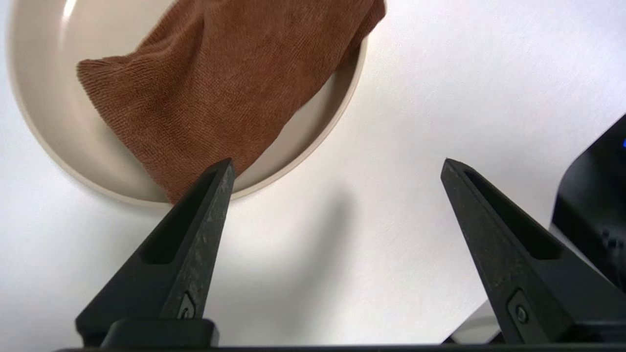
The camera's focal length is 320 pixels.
Which is more close to camera, the spot at pixel (221, 134) or the spot at pixel (319, 329)? spot at pixel (221, 134)
Which one is less deep in the scene, the spot at pixel (231, 91) or the spot at pixel (402, 203)? spot at pixel (231, 91)
What's the z-distance of the spot at pixel (337, 47) from the camera (inches)? Leave out the unit. 6
Along the viewing direction, how far away is the spot at pixel (346, 50) (inches)? Leave out the unit. 7
Say whether the spot at pixel (284, 111) is located less than 9 inches from the camera that shot this. Reply YES or NO. YES
What's the distance between the spot at pixel (231, 91) and the spot at pixel (221, 134) (inches)? Leave out the unit. 1
Kindly provide the distance between the spot at pixel (319, 329) and the spot at pixel (346, 50). Measure in inches. Leave out the unit. 7
